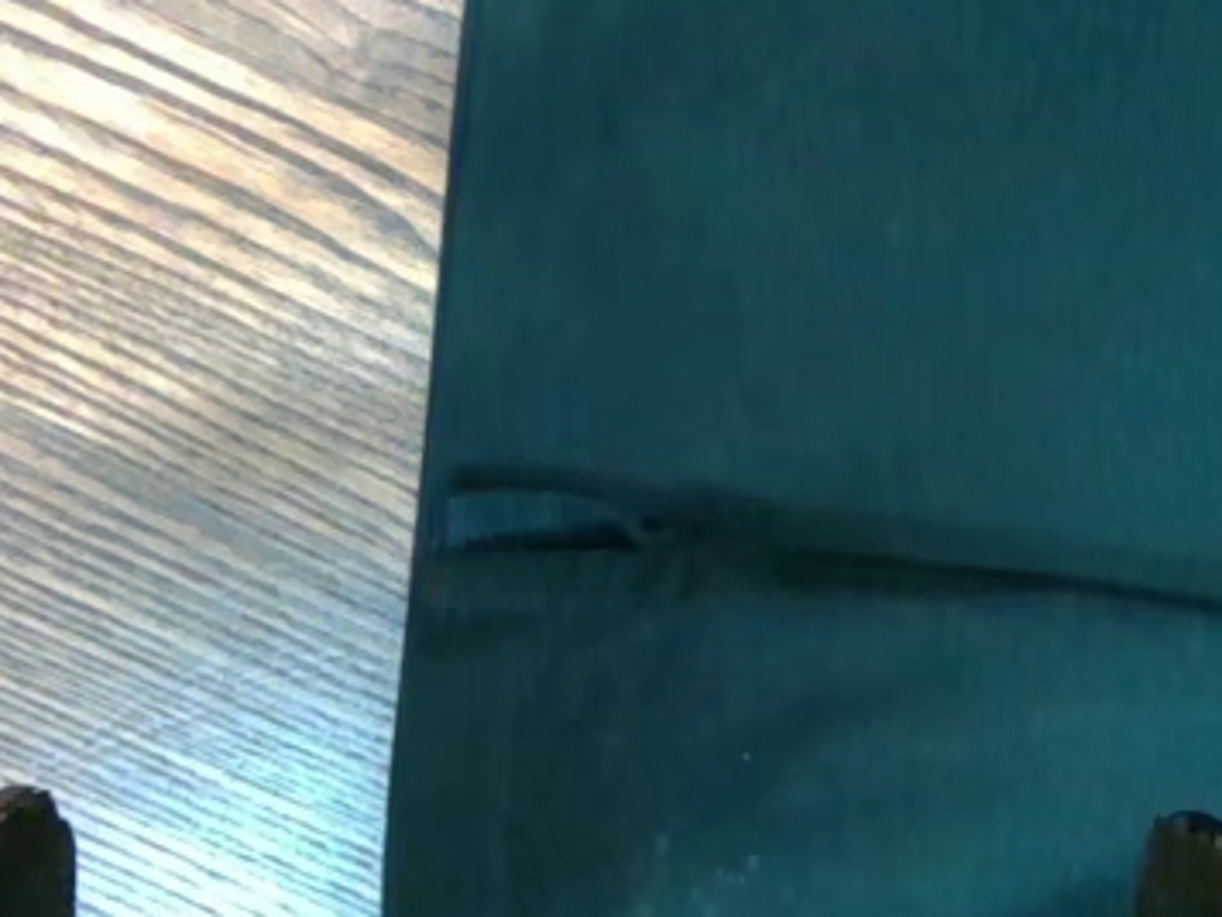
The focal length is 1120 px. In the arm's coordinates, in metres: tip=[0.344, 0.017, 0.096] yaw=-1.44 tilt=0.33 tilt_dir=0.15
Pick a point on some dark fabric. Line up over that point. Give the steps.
Dark fabric: at (1076, 200)
Where the gripper would land: (613, 576)
Error right in the image ~ 0.078 m
Error up in the image ~ 0.065 m
Image right, in the arm's axes = (cos(yaw), sin(yaw)) = (cos(-1.44), sin(-1.44)) = (0.130, -0.991)
Image up, in the arm's axes = (-sin(yaw), cos(yaw)) = (0.991, 0.130)
Move = error right * image right + error up * image up = 0.078 * (0.130, -0.991) + 0.065 * (0.991, 0.130) = (0.075, -0.069) m
Goal = tip + move = (0.344, 0.017) + (0.075, -0.069) = (0.419, -0.052) m
Distance to move = sqrt(0.075**2 + (-0.069)**2) = 0.102 m
Lined up already (within 0.02 m)? 0.102 >= 0.02, so no
